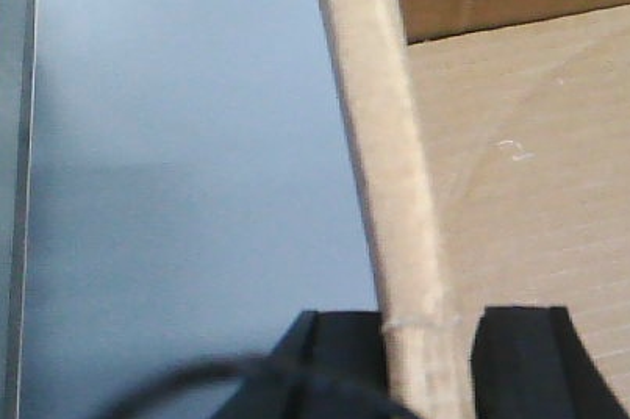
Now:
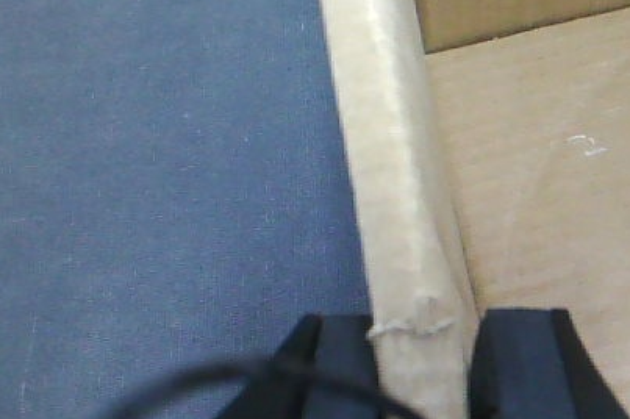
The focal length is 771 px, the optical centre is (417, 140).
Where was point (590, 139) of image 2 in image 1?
[517, 145]
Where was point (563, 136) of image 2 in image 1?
[491, 143]
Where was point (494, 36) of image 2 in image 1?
[424, 40]
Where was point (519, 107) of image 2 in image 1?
[449, 112]
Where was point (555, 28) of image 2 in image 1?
[484, 36]
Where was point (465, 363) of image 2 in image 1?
moved
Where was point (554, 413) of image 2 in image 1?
on the gripper
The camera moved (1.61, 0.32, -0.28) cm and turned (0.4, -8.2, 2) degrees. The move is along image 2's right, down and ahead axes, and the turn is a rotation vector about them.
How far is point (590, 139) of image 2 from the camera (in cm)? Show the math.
Match in image 1: (517, 145)
Lens distortion: small
Without the rotation = (517, 145) rotated by (-0.4, 8.2, -2) degrees = (632, 145)
Shift in x = 632 − 590 = 42 px
Pixels from centre = 632 − 417 = 215 px
Depth = (focal length × move right − pixels from centre × move ahead) ÷ shift = (771 × 1.61 − 215 × (-0.28)) ÷ 42 = (1241.31 − (-60.2)) ÷ 42 = 1301.51 ÷ 42 = 31.0 cm
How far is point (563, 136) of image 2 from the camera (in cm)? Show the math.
Match in image 1: (491, 143)
Lens distortion: small
Without the rotation = (491, 143) rotated by (-0.4, 8.2, -2) degrees = (605, 144)
Shift in x = 605 − 563 = 42 px
Pixels from centre = 605 − 417 = 188 px
Depth = (focal length × move right − pixels from centre × move ahead) ÷ shift = (771 × 1.61 − 188 × (-0.28)) ÷ 42 = (1241.31 − (-52.64)) ÷ 42 = 1293.95 ÷ 42 = 30.8 cm
